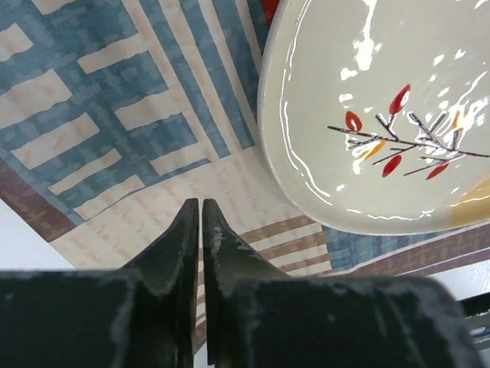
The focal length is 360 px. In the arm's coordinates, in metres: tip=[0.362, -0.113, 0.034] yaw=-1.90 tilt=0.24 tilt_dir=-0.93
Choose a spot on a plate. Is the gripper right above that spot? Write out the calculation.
Plate: at (374, 93)
Spot straight below the gripper: (197, 172)
Offset right in the image: about 0.074 m
Offset up in the image: about 0.040 m
Image right, in the arm's axes = (cos(yaw), sin(yaw)) = (cos(-1.90), sin(-1.90)) = (-0.323, -0.946)
Image up, in the arm's axes = (-sin(yaw), cos(yaw)) = (0.946, -0.323)
Move = offset right * image right + offset up * image up = 0.074 * (-0.323, -0.946) + 0.040 * (0.946, -0.323) = (0.014, -0.083) m
New position = tip + move = (0.362, -0.113) + (0.014, -0.083) = (0.376, -0.196) m
Length of the move = sqrt(0.014^2 + (-0.083)^2) = 0.084 m
Lined up (within 0.02 m)? 0.084 >= 0.02, so no
